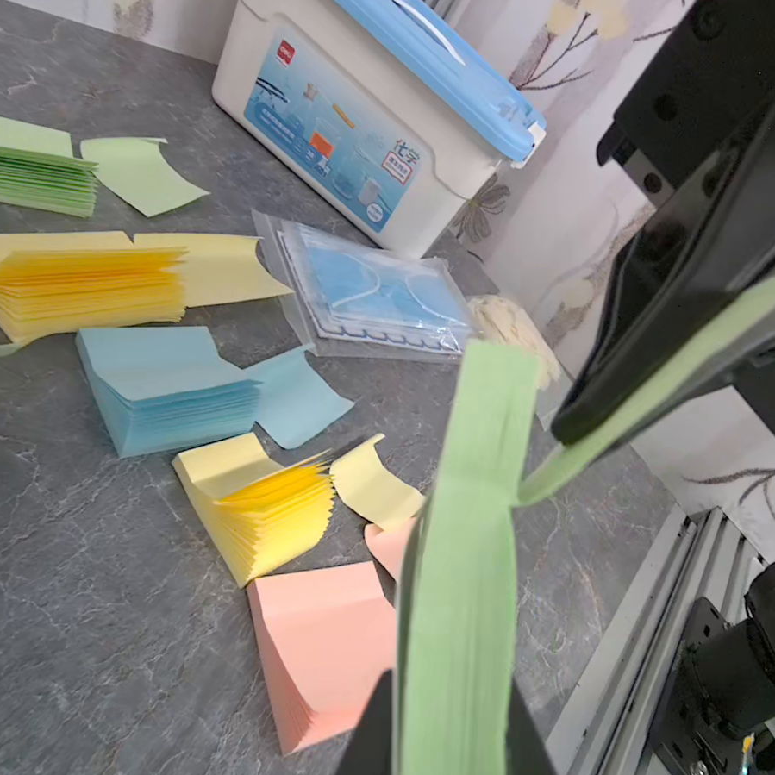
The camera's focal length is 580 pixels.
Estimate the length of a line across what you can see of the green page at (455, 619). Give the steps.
True size ≈ 1.5 cm
Edges: (400, 615), (515, 624)
Size in the image = √((515 − 400)² + (624 − 615)²) = 115 px
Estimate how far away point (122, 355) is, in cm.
32.5
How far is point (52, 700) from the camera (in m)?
0.220
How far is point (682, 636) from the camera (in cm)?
51.0
